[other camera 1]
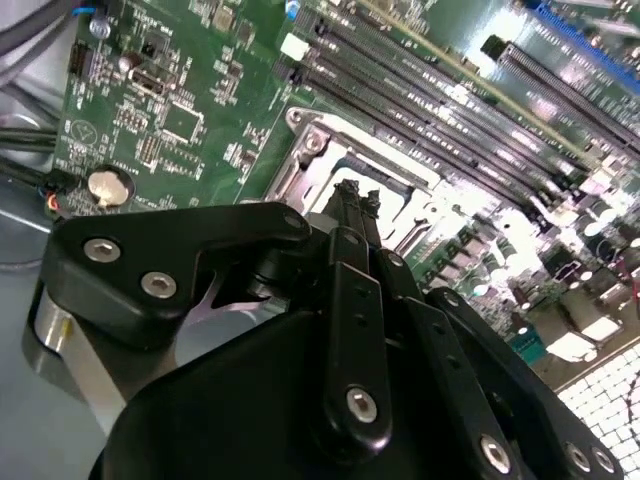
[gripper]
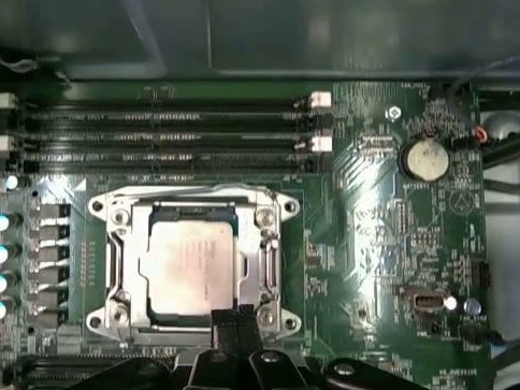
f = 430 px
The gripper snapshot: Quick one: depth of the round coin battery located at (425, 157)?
20.4 cm.

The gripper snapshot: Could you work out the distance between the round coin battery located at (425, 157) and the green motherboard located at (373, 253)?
5.3 cm.

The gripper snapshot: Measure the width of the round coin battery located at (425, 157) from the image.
2.4 cm.

